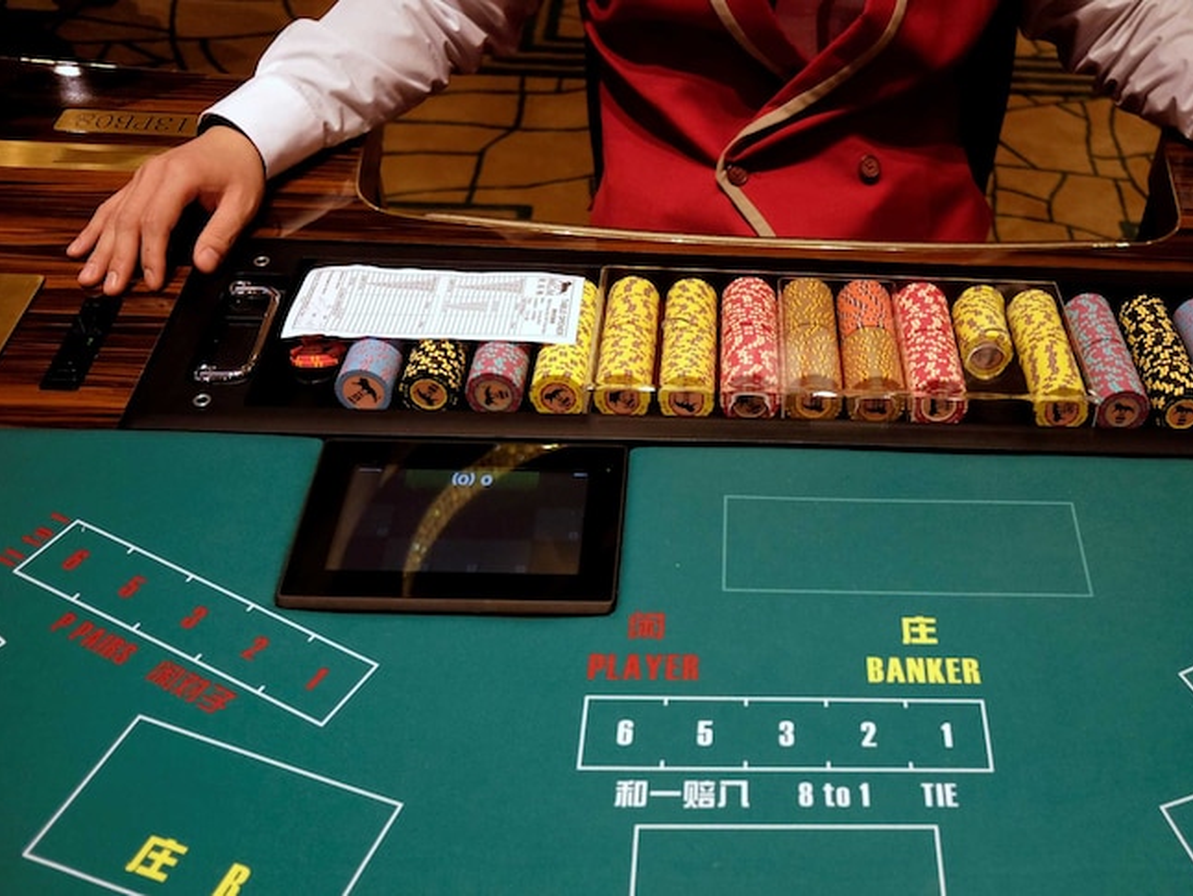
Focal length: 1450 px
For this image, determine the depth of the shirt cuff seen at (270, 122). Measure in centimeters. ~126.8 cm
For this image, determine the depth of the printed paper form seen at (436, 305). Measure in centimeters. ~117.1 cm
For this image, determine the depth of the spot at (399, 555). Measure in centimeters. ~102.6 cm
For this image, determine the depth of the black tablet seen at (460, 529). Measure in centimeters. ~104.2 cm
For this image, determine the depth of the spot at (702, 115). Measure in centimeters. ~143.8 cm
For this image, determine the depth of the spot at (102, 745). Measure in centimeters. ~92.2 cm
